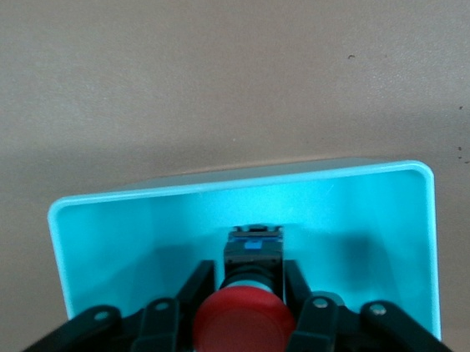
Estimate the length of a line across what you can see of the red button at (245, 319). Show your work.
Real size ≈ 3.5 cm
Endpoints: (194, 319), (293, 319)
Size in the image = 293 - 194 = 99 px
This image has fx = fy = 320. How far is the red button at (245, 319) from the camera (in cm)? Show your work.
Depth = focal length × real size / size in the image = 320 × 3.5 / 99 = 11.3 cm
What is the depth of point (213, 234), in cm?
19.1
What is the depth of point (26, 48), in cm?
18.1
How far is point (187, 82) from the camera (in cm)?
18.2
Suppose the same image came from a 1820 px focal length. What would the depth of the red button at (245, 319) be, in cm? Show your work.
Depth = focal length × real size / size in the image = 1820 × 3.5 / 99 = 64.3 cm
